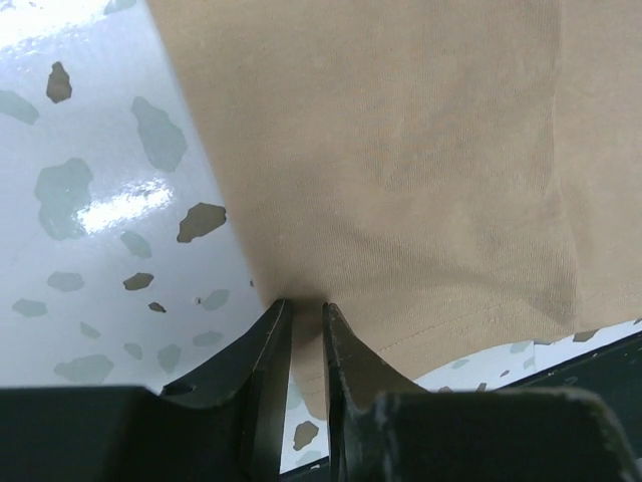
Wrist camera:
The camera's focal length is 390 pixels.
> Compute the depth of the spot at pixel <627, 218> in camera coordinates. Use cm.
About 16.8 cm.
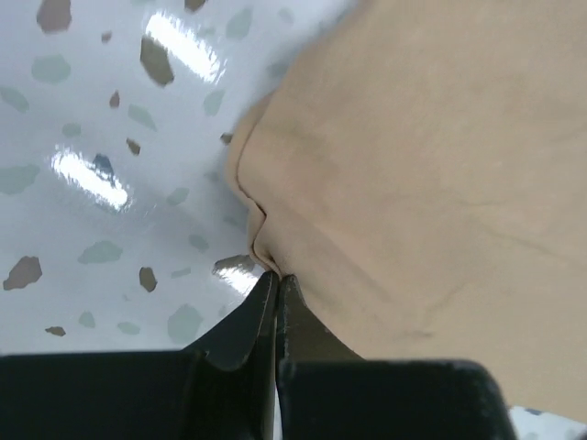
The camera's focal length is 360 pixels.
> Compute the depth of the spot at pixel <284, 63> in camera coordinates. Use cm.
About 17.5 cm.
